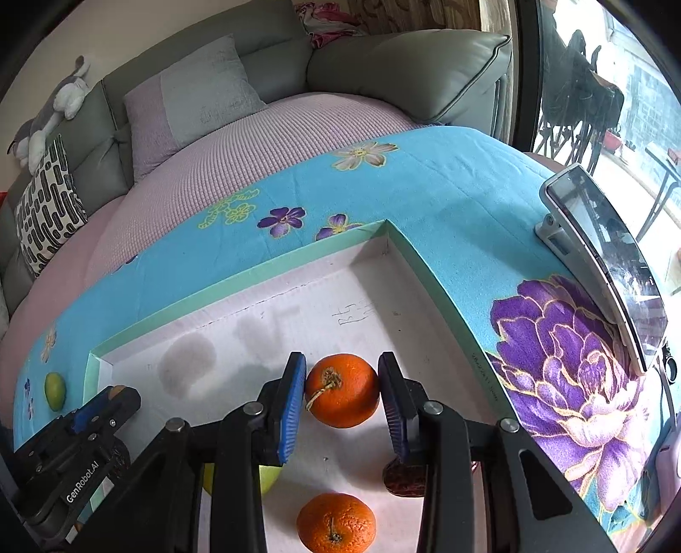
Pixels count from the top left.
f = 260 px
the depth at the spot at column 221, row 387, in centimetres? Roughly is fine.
15cm, roughly.
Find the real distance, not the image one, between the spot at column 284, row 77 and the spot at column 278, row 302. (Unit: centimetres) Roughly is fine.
Around 80cm.
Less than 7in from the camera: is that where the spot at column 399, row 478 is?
yep
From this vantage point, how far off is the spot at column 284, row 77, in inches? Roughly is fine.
About 23in from the camera.
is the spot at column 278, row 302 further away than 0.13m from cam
yep
